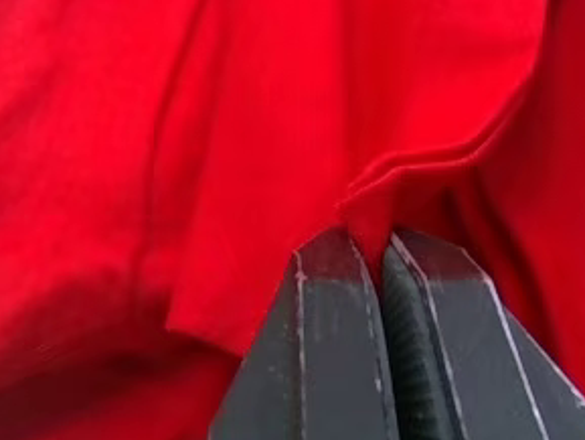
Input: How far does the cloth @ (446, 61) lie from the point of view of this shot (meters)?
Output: It's about 0.12 m away.
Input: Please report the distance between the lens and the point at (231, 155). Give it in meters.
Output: The point at (231, 155) sits about 0.12 m away.
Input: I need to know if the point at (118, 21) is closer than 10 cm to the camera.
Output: No.
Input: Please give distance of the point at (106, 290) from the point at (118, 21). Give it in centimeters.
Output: Straight line: 5 cm.
